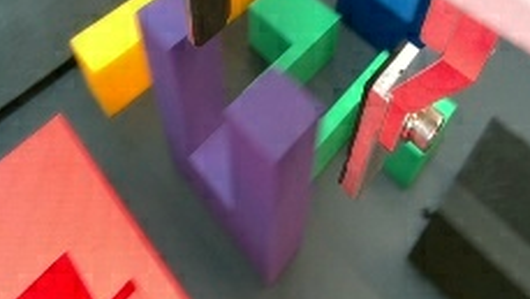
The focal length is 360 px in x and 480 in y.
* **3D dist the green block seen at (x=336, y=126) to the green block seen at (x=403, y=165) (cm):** 5.0
